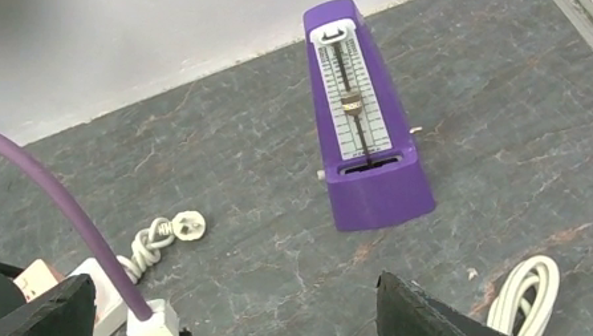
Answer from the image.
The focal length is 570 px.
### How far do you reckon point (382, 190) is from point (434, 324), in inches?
They're about 15.8 inches apart.

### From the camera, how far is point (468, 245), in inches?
Depth: 19.8 inches.

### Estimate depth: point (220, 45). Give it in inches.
About 30.3 inches from the camera.

